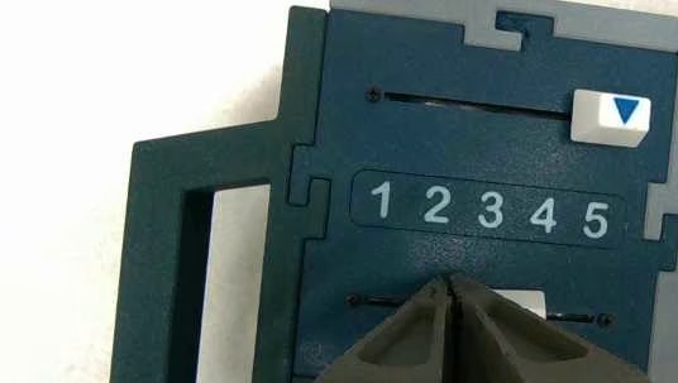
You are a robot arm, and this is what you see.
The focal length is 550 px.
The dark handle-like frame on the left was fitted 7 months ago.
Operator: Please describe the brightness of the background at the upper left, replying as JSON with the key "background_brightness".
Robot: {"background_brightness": "very bright"}
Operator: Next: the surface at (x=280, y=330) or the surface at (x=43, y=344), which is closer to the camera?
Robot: surface at (x=280, y=330)
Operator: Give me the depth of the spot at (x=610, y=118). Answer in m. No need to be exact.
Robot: 0.13
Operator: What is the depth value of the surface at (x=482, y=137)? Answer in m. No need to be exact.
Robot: 0.15
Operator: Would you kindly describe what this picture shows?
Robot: A dark gripper reaches over a blue panel that has white sliding knobs in slots and a row of printed numbers, with a dark handle-like frame on the left.
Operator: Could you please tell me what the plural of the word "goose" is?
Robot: The plural of "goose" is "geese".
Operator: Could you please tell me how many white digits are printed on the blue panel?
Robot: There are five white digits printed on the panel.
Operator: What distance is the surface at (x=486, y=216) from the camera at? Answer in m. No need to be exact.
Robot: 0.15
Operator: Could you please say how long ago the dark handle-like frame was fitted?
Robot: 7 months ago
